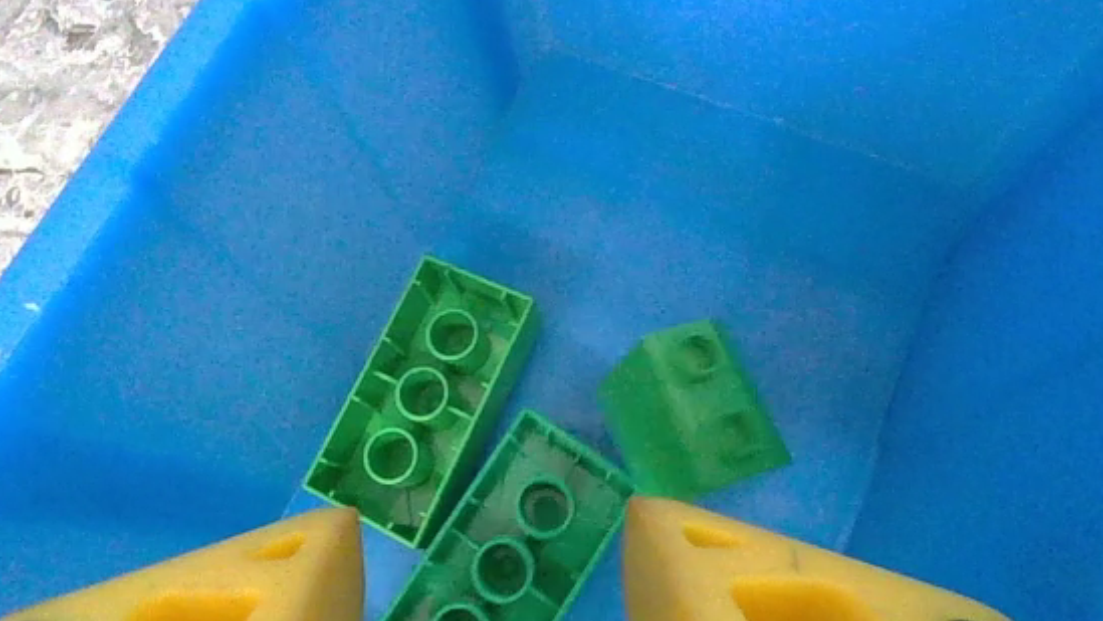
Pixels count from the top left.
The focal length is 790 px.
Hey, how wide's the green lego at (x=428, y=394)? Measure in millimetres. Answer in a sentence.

The green lego at (x=428, y=394) is approximately 33 mm in width.

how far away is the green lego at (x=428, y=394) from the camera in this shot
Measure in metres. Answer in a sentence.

The range from the camera to the green lego at (x=428, y=394) is 0.190 m.

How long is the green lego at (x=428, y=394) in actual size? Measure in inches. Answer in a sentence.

Judging from the image, the green lego at (x=428, y=394) is about 2.4 in long.

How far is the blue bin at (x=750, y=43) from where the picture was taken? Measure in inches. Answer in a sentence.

The range from the camera to the blue bin at (x=750, y=43) is 7.4 in.

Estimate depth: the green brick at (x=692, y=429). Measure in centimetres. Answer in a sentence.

From the viewpoint of this photo, the green brick at (x=692, y=429) is 16.7 cm away.

